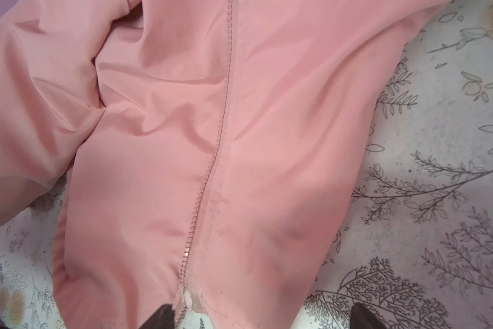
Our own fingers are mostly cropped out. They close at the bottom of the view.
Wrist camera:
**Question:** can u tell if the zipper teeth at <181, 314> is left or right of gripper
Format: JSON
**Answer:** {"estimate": "left"}

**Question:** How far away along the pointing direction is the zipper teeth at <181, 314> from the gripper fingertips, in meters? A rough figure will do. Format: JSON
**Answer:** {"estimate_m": 0.06}

